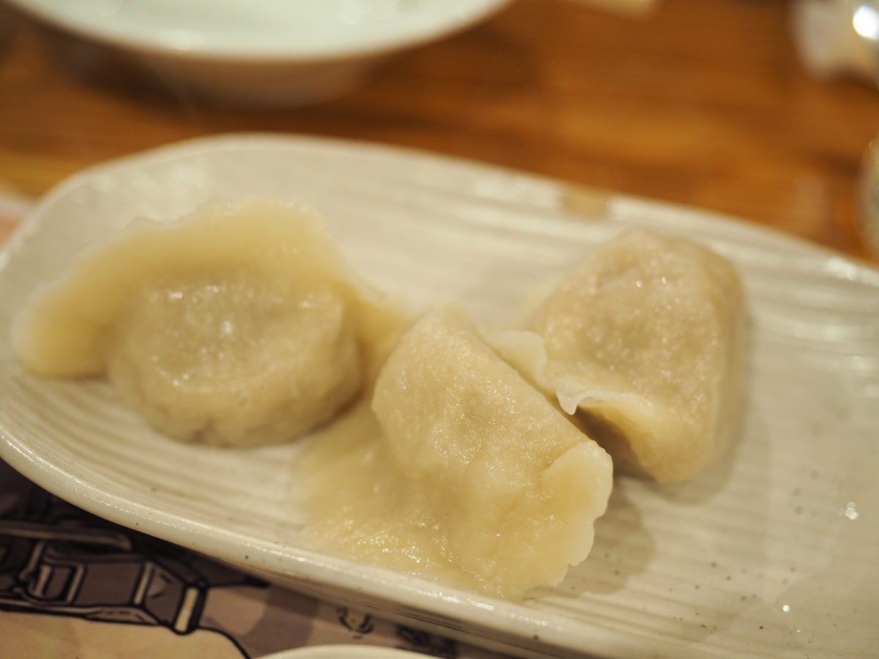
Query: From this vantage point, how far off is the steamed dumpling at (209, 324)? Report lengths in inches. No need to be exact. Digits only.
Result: 7
